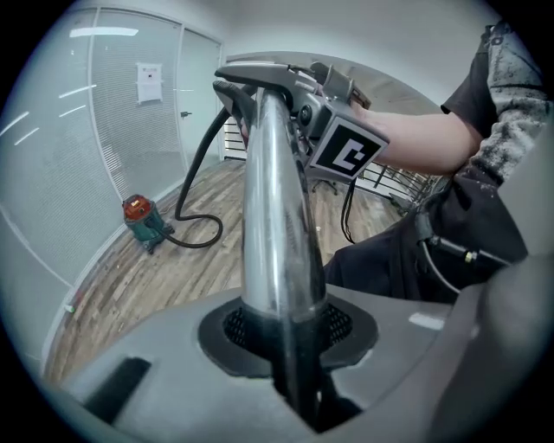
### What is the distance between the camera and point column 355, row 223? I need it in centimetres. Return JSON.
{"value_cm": 153.7}

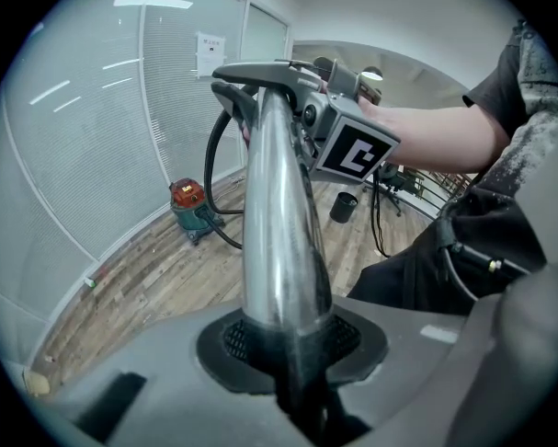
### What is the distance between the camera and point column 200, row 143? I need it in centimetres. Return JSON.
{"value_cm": 131.9}

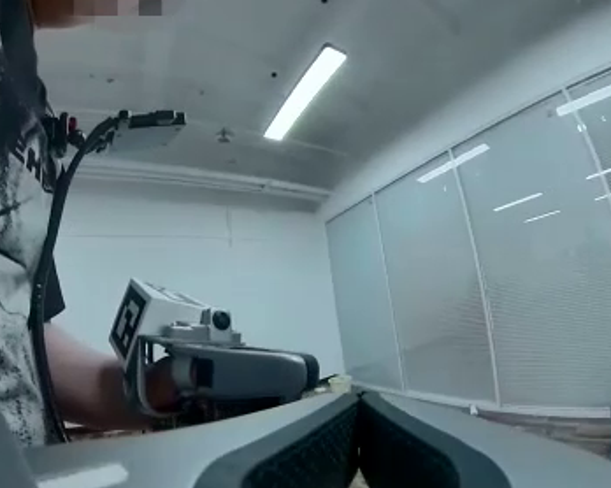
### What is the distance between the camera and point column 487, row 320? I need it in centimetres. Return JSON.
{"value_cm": 175.6}

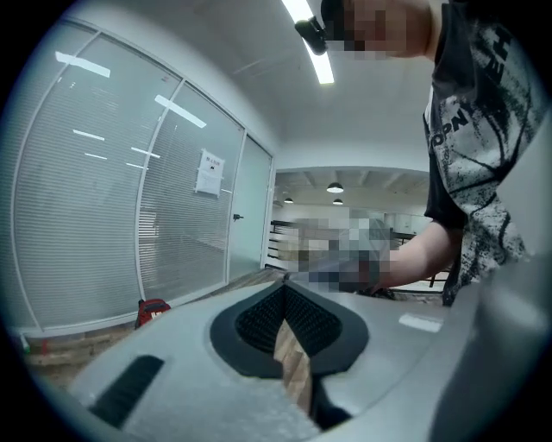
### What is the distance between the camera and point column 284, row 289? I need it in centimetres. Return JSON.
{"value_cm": 9.8}

